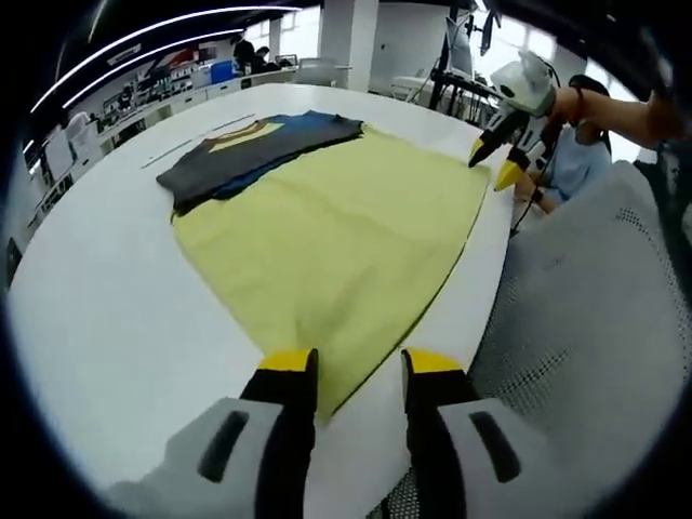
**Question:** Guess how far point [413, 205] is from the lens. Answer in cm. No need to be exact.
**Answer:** The depth is 22 cm.

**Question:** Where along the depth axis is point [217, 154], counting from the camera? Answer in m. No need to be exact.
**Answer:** It's roughly 0.28 m from the lens.

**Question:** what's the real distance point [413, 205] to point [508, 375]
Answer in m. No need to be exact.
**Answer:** That's roughly 0.18 m.

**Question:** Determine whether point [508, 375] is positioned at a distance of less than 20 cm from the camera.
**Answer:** Yes

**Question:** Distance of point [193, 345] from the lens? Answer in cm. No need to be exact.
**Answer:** Approximately 11 cm.

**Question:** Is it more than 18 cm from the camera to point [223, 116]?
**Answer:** Yes

